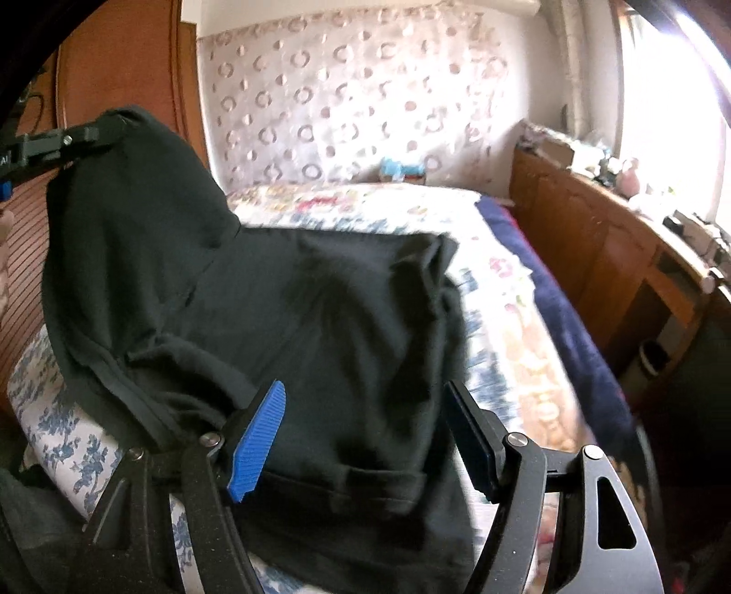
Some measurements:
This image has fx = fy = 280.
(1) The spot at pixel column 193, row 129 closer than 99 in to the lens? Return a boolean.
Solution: true
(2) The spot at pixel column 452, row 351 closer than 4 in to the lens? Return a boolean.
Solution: false
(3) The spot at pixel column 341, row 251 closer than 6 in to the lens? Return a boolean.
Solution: false
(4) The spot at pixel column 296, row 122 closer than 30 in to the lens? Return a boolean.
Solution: false
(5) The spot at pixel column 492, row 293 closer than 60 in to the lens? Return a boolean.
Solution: true
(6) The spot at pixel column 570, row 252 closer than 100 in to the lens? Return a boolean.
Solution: true
